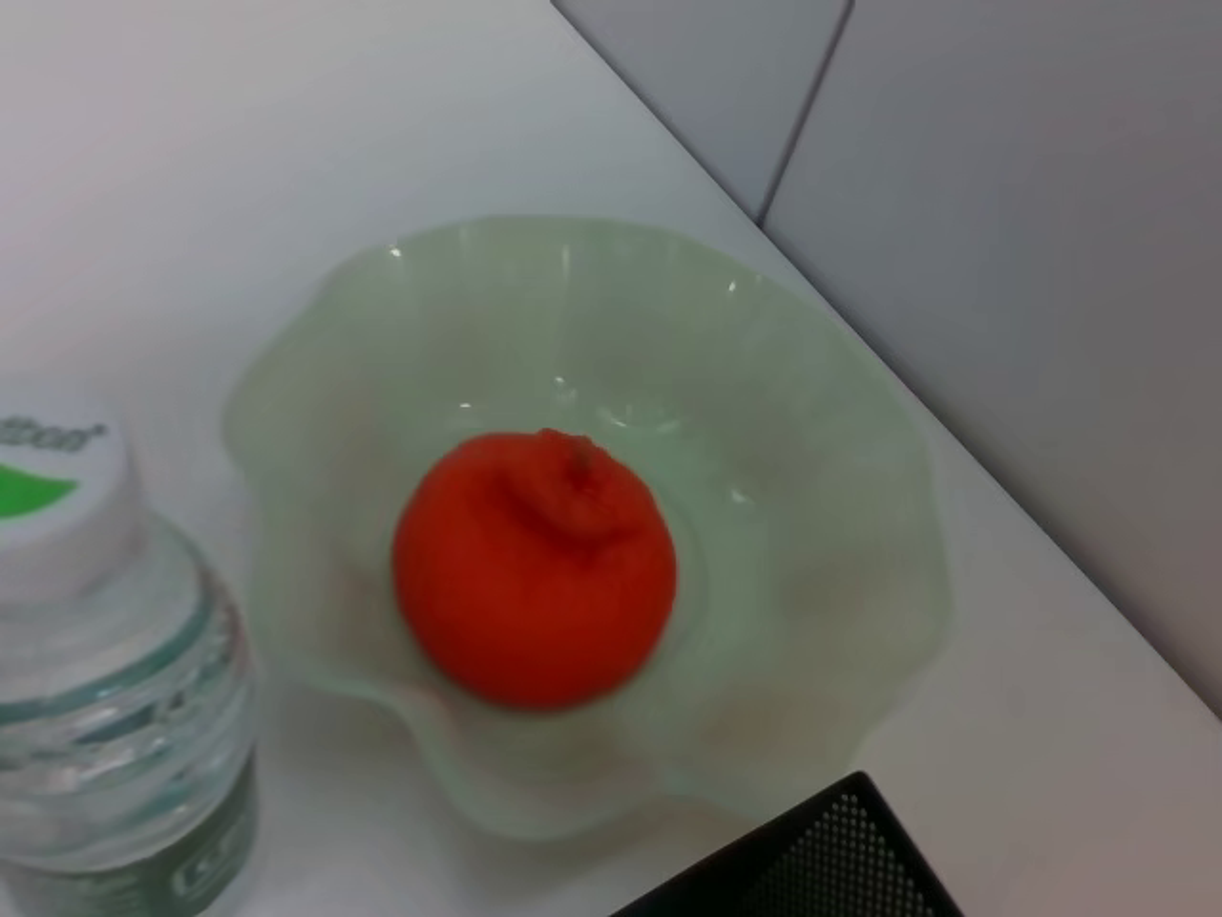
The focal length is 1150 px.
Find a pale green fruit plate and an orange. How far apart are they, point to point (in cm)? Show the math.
Pale green fruit plate: pixel (823, 438), depth: about 41.0 cm
Orange: pixel (535, 570), depth: about 32.6 cm
Difference across the image: about 10.4 cm
Depth difference = 41.0 - 32.6 = 8.4 cm
Straight-line distance = sqrt(difference across the image^2 + depth difference^2) = sqrt(10.4^2 + 8.4^2) = 13.4 cm
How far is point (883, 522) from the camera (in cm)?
40.0
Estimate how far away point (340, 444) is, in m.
0.366
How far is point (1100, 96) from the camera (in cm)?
36.5
